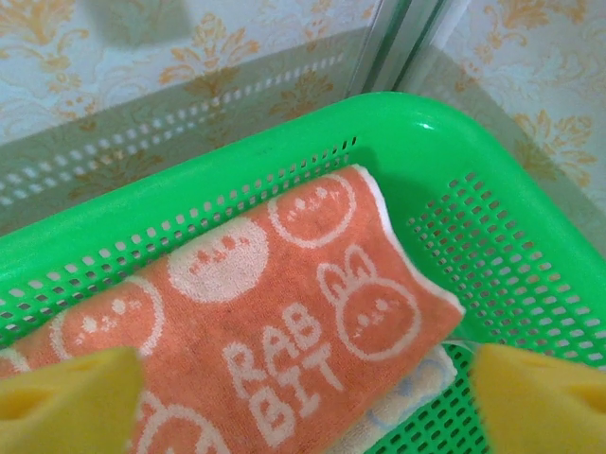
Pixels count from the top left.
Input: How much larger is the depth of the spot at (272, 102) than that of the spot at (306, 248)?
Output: 62 mm
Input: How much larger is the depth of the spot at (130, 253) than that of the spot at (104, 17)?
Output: 27 mm
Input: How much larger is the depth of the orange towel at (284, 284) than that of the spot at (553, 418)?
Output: 130 mm
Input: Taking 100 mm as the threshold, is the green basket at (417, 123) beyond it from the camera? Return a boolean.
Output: true
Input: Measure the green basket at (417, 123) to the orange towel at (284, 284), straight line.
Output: 119 mm
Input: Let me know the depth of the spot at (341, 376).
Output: 189 mm
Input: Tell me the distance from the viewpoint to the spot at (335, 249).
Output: 209 mm
